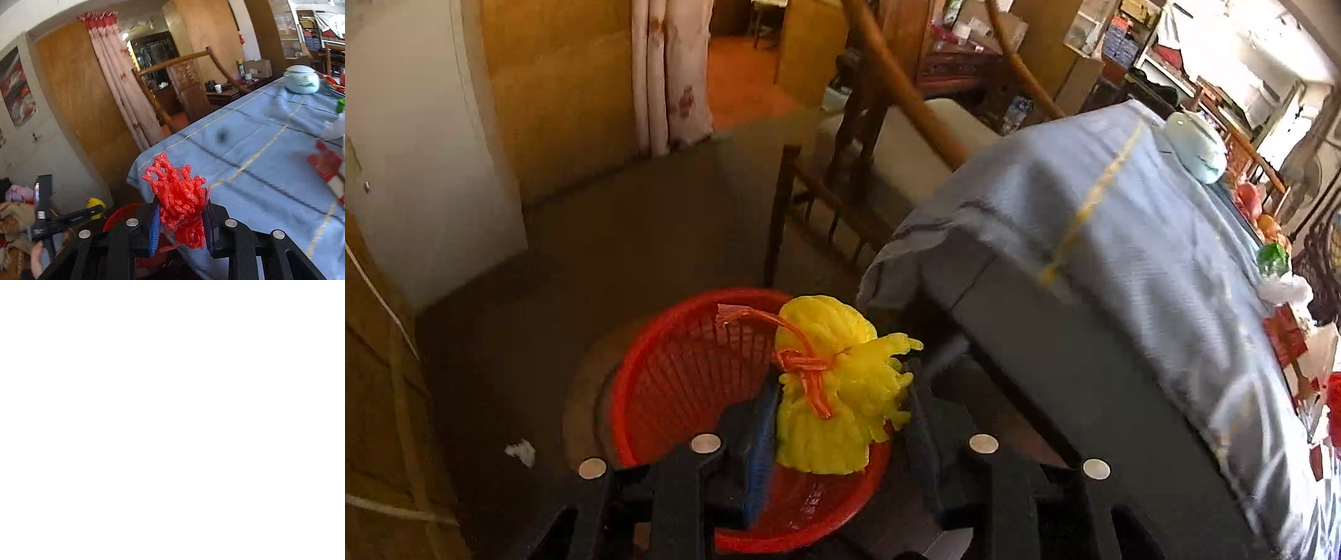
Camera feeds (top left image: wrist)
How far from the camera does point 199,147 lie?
0.33m

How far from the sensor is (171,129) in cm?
69.5

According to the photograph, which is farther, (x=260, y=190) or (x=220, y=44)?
(x=220, y=44)

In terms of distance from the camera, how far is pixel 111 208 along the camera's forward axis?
134.9 cm

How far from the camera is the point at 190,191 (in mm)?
99

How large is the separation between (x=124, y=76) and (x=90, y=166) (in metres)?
0.94

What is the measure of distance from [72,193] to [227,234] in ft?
4.76

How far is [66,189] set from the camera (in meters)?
1.10

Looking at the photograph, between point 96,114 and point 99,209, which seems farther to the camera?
point 96,114

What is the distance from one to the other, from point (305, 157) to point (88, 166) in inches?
58.90

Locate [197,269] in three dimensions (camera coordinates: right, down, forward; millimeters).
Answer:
(26, 147, 136)

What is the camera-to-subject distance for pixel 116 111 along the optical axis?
1.55m

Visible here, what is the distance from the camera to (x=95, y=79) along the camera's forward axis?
1351 mm

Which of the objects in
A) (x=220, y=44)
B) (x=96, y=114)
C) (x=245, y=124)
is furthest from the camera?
(x=220, y=44)

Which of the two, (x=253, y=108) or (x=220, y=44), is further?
(x=220, y=44)

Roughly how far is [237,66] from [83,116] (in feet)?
7.33

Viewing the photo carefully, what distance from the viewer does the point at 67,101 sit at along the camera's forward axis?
127.4 centimetres

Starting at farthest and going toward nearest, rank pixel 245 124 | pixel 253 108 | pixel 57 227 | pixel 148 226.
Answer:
pixel 253 108 > pixel 245 124 > pixel 57 227 > pixel 148 226

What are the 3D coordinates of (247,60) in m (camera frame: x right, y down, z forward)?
(1.207, -1.359, 2.215)

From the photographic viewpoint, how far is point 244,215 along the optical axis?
0.527 feet

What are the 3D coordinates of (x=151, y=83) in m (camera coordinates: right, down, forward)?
(-0.516, -1.353, 3.607)

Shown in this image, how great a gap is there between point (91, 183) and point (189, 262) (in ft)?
4.29

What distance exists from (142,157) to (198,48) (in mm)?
1931
